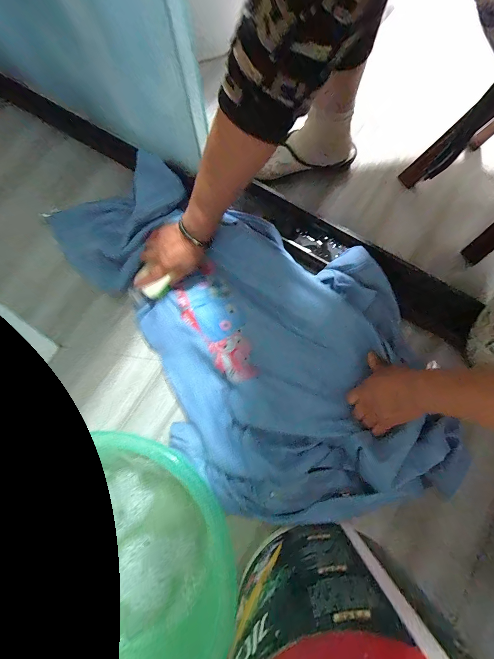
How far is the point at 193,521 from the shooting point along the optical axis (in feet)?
1.298

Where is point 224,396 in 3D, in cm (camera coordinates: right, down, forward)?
(-3.9, 11.5, 45.5)

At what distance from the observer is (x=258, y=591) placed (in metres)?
0.316

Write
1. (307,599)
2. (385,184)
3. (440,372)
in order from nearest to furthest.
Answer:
(307,599) < (440,372) < (385,184)

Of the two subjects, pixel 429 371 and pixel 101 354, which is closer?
pixel 429 371

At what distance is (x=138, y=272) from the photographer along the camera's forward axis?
47.5cm

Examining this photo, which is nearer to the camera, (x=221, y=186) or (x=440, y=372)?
(x=440, y=372)

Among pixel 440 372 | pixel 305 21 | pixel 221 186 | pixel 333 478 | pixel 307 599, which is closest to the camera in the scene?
pixel 305 21

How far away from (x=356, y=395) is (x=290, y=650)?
0.989 feet

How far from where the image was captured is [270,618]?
26.5cm

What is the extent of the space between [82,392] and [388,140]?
748 millimetres

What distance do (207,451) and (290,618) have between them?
0.224m

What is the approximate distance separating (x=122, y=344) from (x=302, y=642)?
17.65 inches

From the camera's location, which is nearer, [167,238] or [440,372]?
[440,372]

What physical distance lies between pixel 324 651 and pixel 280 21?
0.491 m

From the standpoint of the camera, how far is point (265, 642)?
245mm

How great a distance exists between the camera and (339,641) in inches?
8.30

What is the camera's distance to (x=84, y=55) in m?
0.403

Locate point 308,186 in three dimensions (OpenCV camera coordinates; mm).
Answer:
(124, -290, 534)

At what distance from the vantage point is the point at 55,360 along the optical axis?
475 mm

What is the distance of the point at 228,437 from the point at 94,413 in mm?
233

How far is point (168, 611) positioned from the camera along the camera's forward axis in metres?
0.364

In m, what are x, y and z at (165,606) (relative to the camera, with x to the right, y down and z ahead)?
(-0.113, 0.386, 0.366)
